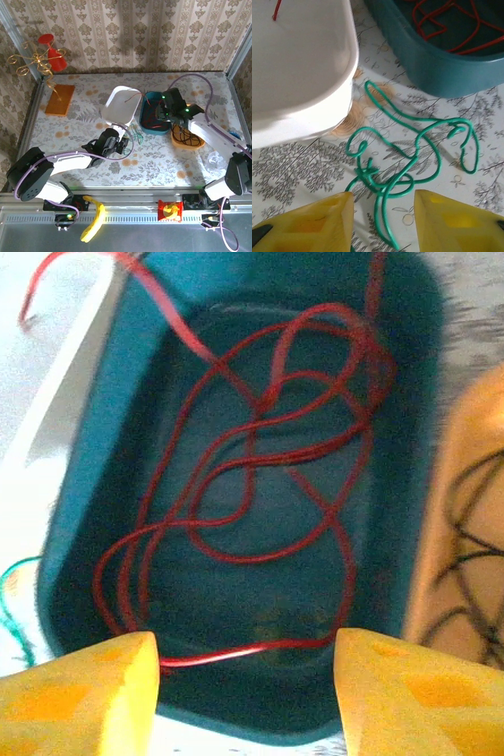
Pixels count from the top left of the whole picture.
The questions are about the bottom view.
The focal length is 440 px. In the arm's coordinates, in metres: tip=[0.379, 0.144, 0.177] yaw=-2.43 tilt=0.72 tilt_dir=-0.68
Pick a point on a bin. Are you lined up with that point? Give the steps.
Bin: at (414, 439)
Spot straight below the gripper: (289, 621)
Offset right in the picture ≈ 0.063 m
Offset up in the picture ≈ 0.081 m
Picture right, in the arm's axes = (cos(yaw), sin(yaw)) = (cos(-2.43), sin(-2.43)) = (-0.757, -0.653)
Picture up, in the arm's axes = (-sin(yaw), cos(yaw)) = (0.653, -0.757)
Move = offset right × picture right + offset up × picture up = 0.063 × (-0.757, -0.653) + 0.081 × (0.653, -0.757) = (0.005, -0.102) m
New position = tip + move = (0.379, 0.144) + (0.005, -0.102) = (0.384, 0.042) m
Distance to move = √(0.005² + (-0.102)²) = 0.102 m
Lined up (within 0.02 m)? 0.102 ≥ 0.02, so no
